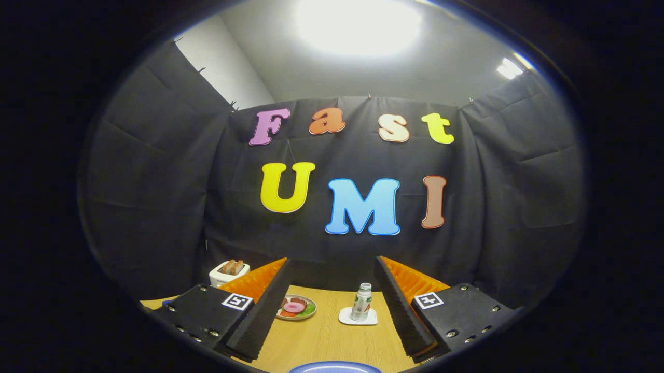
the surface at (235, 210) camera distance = 85 cm
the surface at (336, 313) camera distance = 51 cm
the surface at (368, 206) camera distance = 78 cm
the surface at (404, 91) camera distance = 138 cm
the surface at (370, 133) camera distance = 85 cm
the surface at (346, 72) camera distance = 124 cm
